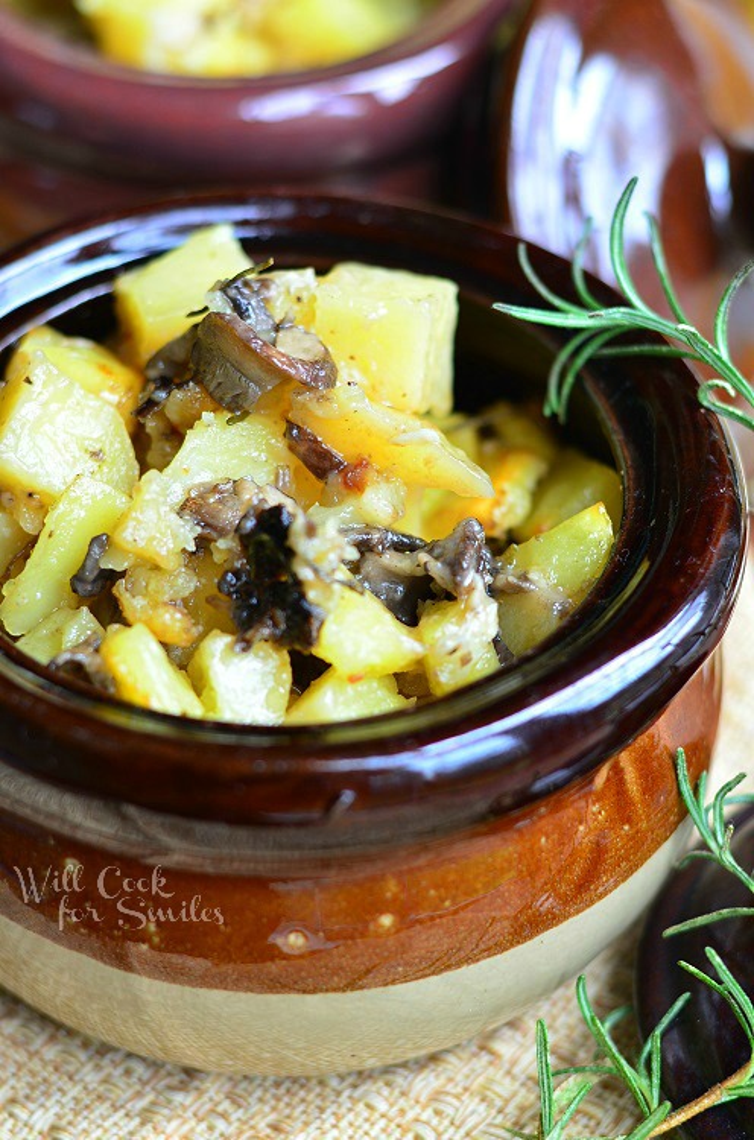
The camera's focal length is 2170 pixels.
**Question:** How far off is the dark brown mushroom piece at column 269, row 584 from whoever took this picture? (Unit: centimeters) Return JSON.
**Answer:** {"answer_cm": 29.2}

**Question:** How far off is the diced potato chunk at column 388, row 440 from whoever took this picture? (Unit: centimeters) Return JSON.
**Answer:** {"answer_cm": 31.5}

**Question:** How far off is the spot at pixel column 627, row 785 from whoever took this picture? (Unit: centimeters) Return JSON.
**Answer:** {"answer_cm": 29.8}

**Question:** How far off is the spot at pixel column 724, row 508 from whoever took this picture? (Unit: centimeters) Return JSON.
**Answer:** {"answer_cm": 30.4}

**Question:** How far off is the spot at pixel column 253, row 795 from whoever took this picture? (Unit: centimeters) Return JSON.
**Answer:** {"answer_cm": 27.0}

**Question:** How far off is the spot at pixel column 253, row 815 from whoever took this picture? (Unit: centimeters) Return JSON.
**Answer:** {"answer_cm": 27.0}

